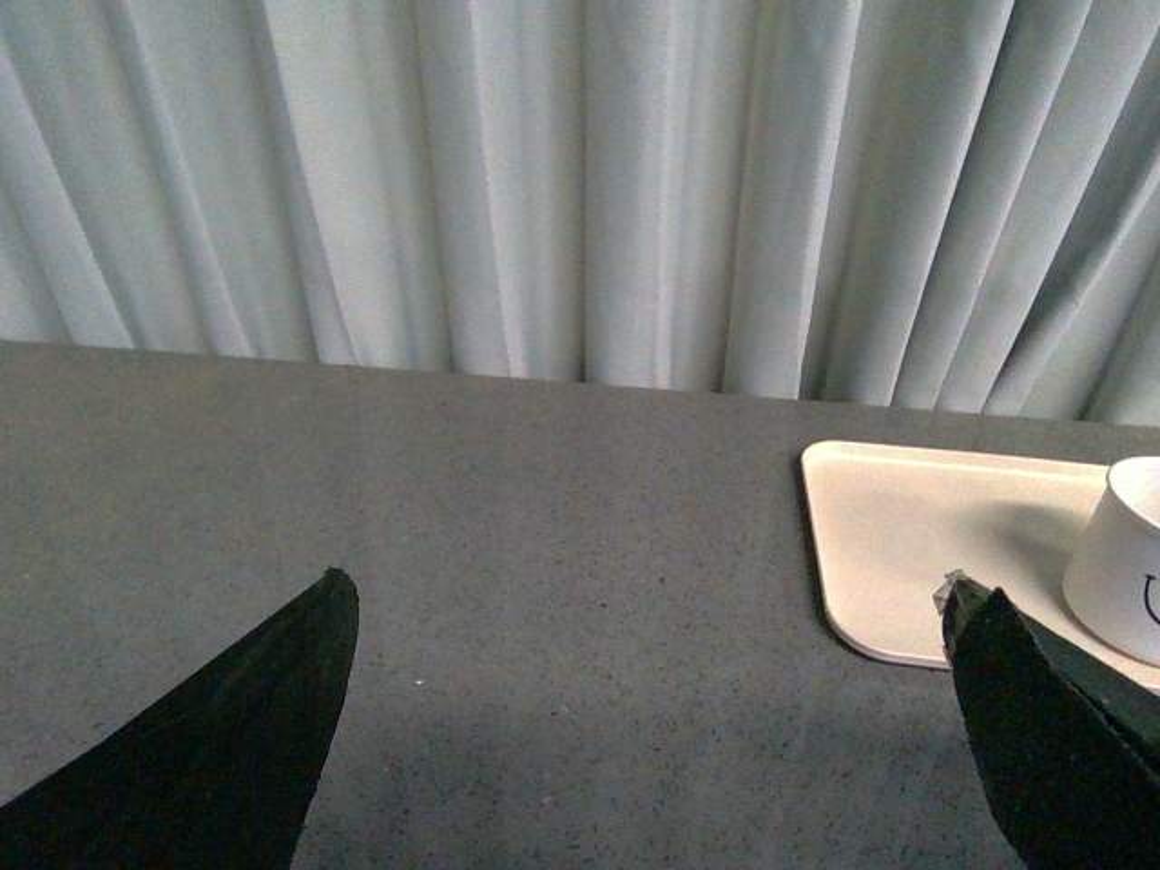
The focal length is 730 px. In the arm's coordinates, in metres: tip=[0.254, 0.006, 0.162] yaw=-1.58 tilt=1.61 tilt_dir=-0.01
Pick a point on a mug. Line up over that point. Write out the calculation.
Mug: pixel (1113, 570)
Going straight down, the gripper lands: below the picture
Gap right in the picture ~ 0.277 m
Gap up in the picture ~ 0.225 m
Picture right, in the arm's axes = (cos(yaw), sin(yaw)) = (cos(-1.58), sin(-1.58)) = (-0.009, -1.000)
Picture up, in the arm's axes = (-sin(yaw), cos(yaw)) = (1.000, -0.009)
Move = gap right * picture right + gap up * picture up = 0.277 * (-0.009, -1.000) + 0.225 * (1.000, -0.009) = (0.223, -0.279) m
Goal = tip + move = (0.254, 0.006) + (0.223, -0.279) = (0.477, -0.273) m
Length of the move = sqrt(0.223**2 + (-0.279)**2) = 0.357 m
Lined up before moving (within 0.02 m)? 0.357 >= 0.02, so no
